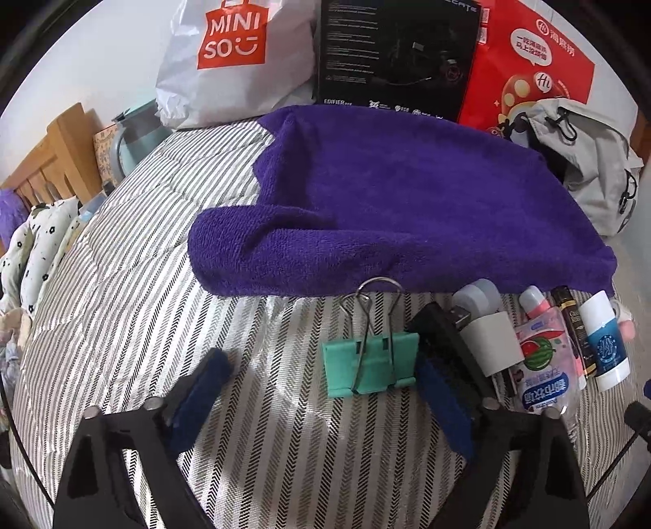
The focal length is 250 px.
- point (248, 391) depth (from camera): 4.2 inches
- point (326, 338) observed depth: 4.8 inches
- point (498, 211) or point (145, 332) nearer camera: point (145, 332)
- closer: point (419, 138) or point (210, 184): point (210, 184)
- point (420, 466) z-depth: 3.3 inches
